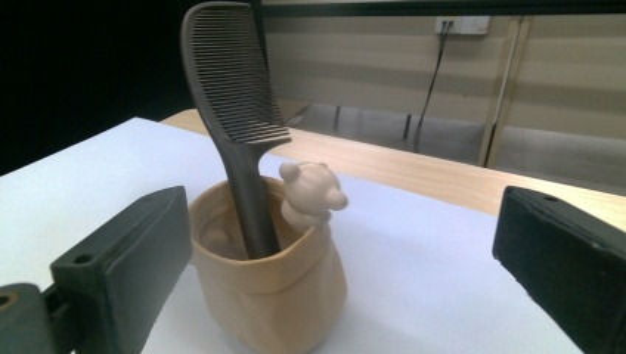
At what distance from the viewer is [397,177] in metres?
0.35

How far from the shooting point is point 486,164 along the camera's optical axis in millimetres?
1368

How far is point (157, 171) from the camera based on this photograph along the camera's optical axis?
0.36 metres

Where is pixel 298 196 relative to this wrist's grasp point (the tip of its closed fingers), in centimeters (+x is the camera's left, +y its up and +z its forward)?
(1.5, -0.3, 3.7)

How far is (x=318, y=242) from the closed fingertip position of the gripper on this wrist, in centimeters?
5.0

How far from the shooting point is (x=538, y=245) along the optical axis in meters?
0.08

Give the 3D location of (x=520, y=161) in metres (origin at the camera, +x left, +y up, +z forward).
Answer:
(-0.880, 0.062, 1.348)

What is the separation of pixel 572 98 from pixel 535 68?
0.16 m

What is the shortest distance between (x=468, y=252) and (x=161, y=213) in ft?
0.71

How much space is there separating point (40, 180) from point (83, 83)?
0.92 meters

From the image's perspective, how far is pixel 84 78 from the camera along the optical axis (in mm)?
1096

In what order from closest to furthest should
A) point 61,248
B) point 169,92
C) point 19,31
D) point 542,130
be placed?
point 61,248 < point 19,31 < point 542,130 < point 169,92

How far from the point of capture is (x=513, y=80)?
113.7cm

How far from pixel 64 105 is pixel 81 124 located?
0.08 metres

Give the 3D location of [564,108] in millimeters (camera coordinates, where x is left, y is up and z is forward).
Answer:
(-874, 235, 1102)

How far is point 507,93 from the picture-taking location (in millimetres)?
1171

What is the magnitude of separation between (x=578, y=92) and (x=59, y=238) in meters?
1.39

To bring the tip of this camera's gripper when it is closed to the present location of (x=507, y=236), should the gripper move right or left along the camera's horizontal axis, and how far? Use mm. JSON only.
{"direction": "right", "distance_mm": 44}

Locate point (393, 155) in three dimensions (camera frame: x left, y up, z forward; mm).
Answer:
(-97, 25, 385)

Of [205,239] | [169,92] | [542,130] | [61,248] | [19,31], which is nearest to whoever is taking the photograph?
[205,239]

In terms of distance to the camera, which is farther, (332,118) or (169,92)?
(332,118)

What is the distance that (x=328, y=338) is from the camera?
0.610 feet

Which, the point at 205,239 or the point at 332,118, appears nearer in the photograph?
the point at 205,239

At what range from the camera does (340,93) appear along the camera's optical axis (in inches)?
60.86

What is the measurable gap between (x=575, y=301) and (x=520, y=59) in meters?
1.29

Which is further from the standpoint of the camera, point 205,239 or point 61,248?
point 61,248

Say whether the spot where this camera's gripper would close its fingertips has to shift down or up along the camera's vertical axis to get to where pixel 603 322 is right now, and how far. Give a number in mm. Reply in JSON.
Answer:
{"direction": "down", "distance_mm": 22}
